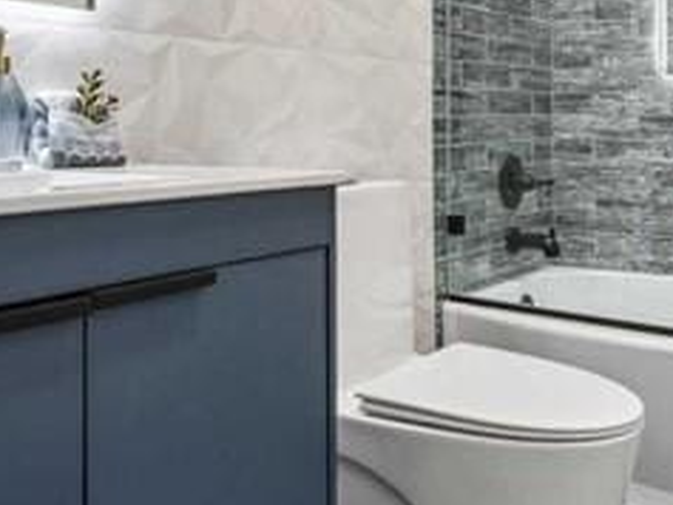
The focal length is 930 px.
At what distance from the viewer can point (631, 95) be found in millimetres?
2735

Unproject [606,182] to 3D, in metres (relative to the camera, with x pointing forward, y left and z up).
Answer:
(2.82, -0.85, 0.22)

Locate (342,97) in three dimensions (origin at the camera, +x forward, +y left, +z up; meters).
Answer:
(2.11, -0.02, 0.36)

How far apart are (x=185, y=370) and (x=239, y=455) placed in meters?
0.15

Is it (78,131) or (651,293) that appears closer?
(78,131)

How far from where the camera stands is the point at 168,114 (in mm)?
1707

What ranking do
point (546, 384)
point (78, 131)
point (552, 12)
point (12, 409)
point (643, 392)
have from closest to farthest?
point (12, 409)
point (78, 131)
point (546, 384)
point (643, 392)
point (552, 12)

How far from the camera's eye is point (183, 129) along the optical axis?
5.68ft

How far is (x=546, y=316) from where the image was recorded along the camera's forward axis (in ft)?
8.00

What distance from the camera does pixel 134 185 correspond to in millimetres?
1006

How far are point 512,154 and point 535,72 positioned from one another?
0.29 meters

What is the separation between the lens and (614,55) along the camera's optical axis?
276 cm

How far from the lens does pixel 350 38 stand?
2.13 m

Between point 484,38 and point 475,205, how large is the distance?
50 cm

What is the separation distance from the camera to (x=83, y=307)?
959mm

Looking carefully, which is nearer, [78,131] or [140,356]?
[140,356]

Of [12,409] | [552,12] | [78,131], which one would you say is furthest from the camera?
[552,12]

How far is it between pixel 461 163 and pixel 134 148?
3.89ft

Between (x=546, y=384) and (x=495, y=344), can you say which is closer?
(x=546, y=384)

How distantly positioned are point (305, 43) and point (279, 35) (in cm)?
9

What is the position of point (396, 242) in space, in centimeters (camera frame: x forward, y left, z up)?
(202, -13, 2)

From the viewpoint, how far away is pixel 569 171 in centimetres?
288

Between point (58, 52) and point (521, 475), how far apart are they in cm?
103
